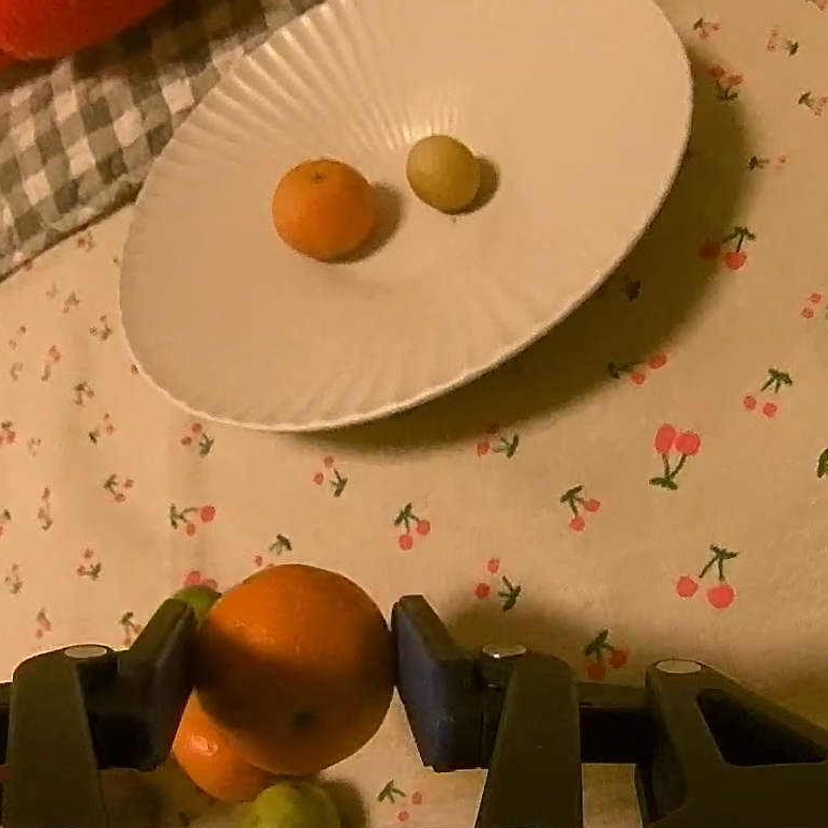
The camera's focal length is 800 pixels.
Work out how far the yellow-green fruit is from the camera's viewpoint. -> 25.6 centimeters
Could you tell me the width of the orange? -> 3.3 centimeters
Distance of the yellow-green fruit @ (442,171) relative to the white plate @ (561,39)? -> 6.7 centimeters
